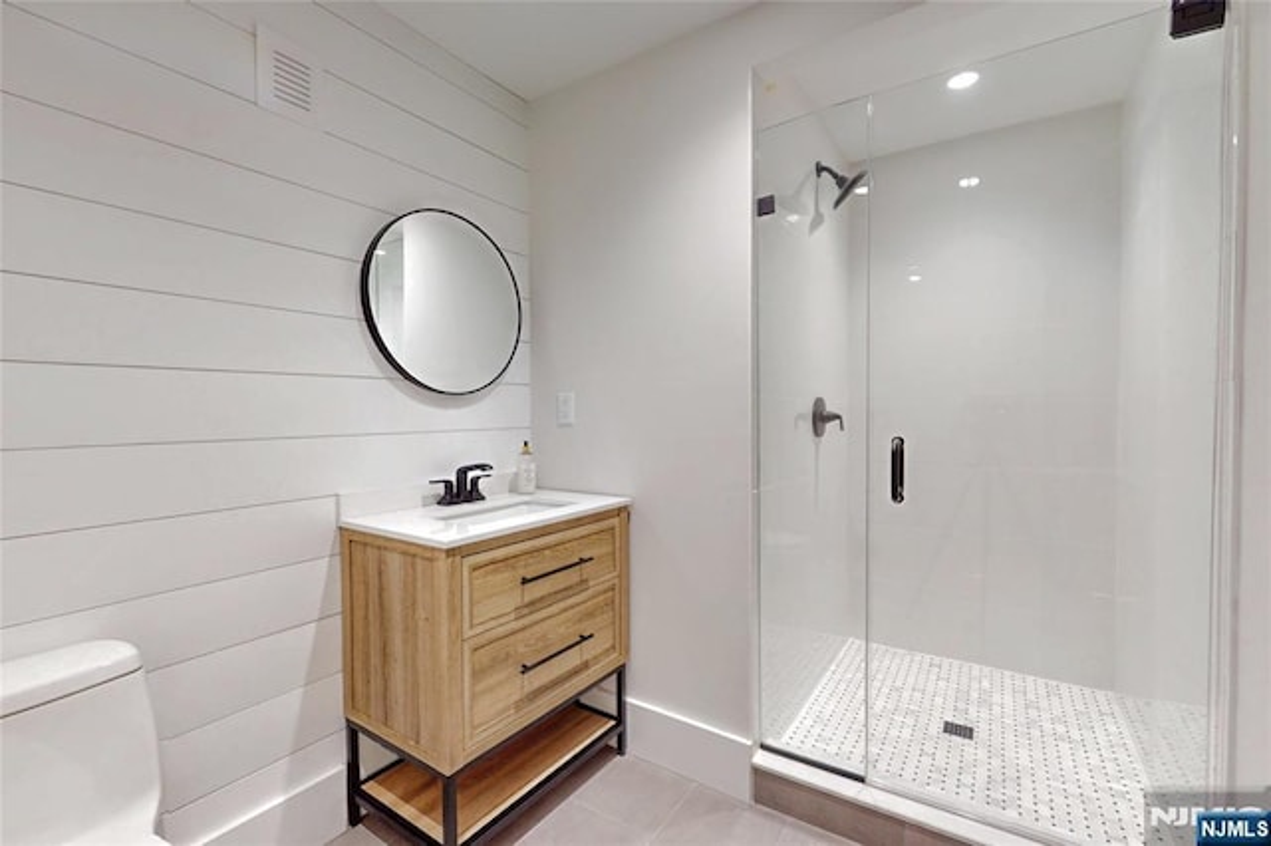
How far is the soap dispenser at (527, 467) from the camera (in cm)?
212.7
